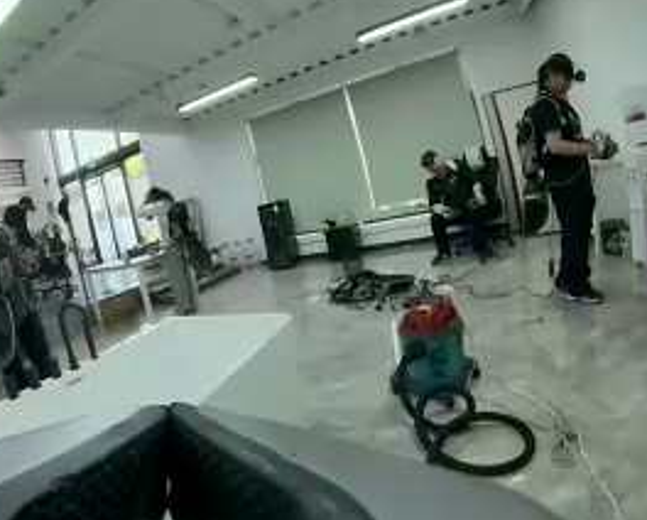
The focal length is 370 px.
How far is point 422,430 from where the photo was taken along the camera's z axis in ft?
5.201

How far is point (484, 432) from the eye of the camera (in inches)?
63.21

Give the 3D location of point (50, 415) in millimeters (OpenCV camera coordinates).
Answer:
(-955, 625, 1076)

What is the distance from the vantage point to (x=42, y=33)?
213.3cm

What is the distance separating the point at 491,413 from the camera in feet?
5.382

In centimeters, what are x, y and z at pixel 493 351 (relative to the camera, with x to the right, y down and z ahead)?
(102.2, 53.4, 229.6)

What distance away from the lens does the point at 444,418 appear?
1765mm

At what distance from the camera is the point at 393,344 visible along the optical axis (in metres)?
2.680

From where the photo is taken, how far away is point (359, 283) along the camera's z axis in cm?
385.9

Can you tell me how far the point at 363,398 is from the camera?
2.048 meters

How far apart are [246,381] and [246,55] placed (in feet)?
13.084

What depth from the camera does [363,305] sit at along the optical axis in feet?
11.859

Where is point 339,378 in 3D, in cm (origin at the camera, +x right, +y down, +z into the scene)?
(11.6, 71.2, 231.1)
